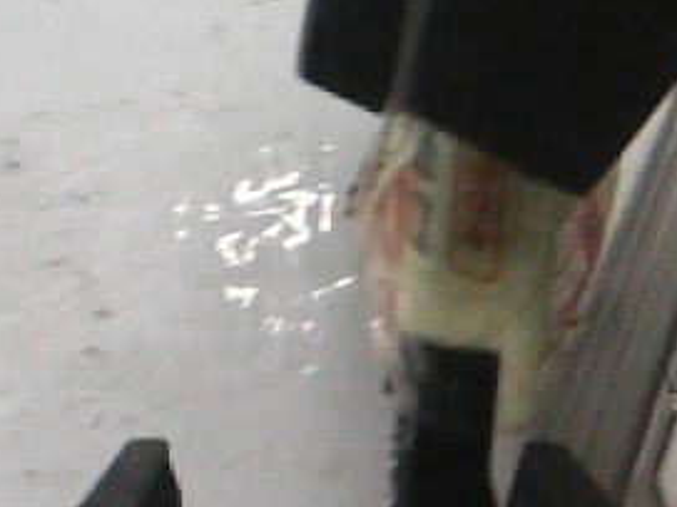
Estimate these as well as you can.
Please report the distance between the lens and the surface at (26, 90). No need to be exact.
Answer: 22 cm.
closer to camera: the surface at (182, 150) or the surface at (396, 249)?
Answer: The surface at (396, 249).
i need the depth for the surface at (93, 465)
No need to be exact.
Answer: 20 cm.
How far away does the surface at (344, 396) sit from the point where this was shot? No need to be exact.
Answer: 22 cm.
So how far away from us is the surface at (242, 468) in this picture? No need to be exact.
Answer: 21 cm.
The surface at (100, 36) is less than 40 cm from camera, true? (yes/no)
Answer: Yes.
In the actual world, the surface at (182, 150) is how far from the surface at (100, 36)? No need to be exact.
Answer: 3 cm.
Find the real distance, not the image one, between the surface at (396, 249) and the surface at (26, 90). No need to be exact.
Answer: 13 cm.
